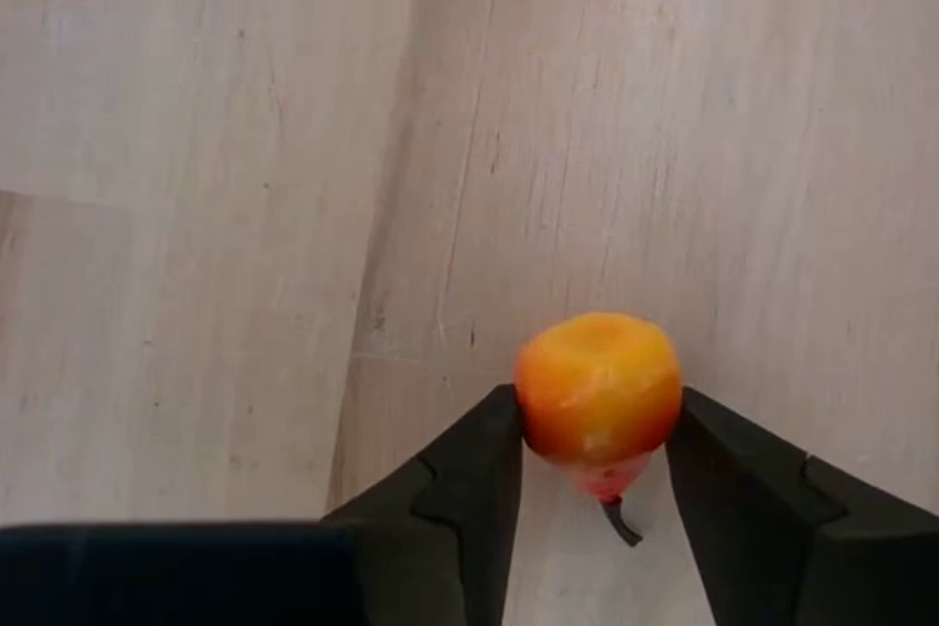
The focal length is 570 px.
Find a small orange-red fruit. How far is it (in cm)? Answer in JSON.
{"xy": [597, 390], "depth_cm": 8.8}
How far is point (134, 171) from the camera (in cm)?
11.1
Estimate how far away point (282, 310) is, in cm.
11.2
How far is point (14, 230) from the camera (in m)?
0.109
